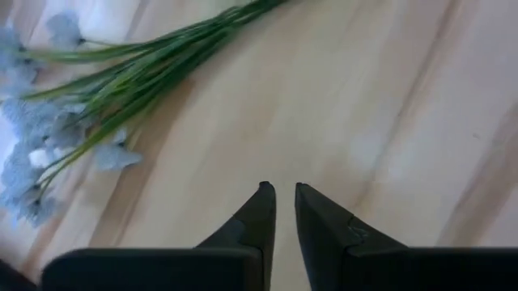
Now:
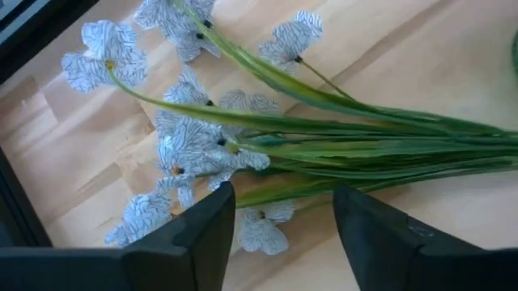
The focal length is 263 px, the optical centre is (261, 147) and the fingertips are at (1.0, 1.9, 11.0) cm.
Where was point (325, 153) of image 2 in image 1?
[118, 83]
